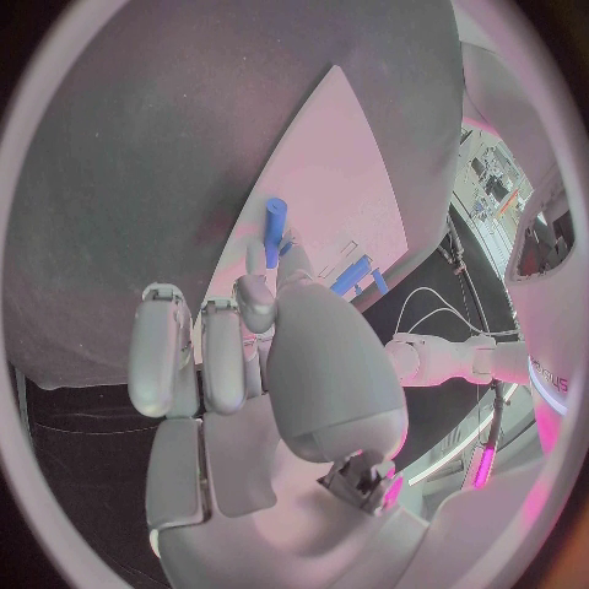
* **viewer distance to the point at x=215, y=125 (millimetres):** 61
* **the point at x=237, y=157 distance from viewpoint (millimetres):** 79
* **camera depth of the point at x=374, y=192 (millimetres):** 141
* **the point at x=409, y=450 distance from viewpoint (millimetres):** 725
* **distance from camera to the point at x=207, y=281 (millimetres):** 146
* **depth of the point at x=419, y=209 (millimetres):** 211
